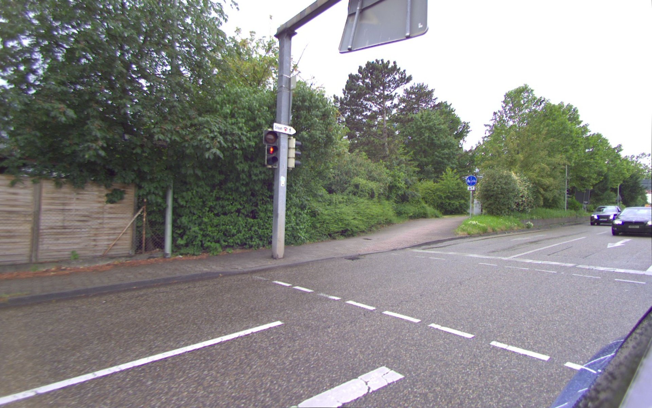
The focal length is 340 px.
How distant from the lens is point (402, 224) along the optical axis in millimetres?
22075

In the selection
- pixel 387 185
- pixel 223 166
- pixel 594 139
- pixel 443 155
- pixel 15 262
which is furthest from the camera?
pixel 443 155

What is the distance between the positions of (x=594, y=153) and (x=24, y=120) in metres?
42.0

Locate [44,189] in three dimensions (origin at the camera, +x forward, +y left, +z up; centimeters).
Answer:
(727, 597, 21)

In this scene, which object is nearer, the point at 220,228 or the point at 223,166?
the point at 220,228

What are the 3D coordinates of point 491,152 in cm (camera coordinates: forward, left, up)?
(3020, -1523, 412)

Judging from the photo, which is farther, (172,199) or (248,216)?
(248,216)

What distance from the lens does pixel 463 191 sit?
38.0 metres

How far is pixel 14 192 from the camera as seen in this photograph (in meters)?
6.98

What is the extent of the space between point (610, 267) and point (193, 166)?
35.6ft

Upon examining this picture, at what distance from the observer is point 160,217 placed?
29.1 ft

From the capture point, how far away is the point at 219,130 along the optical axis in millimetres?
8143

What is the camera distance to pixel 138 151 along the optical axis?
26.3 ft

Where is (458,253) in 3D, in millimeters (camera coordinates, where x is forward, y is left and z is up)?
(10324, -4199, -1566)

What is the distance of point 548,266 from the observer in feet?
26.5

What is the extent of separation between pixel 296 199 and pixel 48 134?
7.08 meters

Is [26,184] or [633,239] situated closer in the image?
[26,184]

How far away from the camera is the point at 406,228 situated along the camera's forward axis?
1855 centimetres

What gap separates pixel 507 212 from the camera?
2316 centimetres

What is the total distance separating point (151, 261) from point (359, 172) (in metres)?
13.1

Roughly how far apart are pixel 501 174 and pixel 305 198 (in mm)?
15291

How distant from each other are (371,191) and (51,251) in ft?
46.7

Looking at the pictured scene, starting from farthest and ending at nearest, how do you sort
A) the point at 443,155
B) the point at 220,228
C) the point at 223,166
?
the point at 443,155 > the point at 223,166 > the point at 220,228
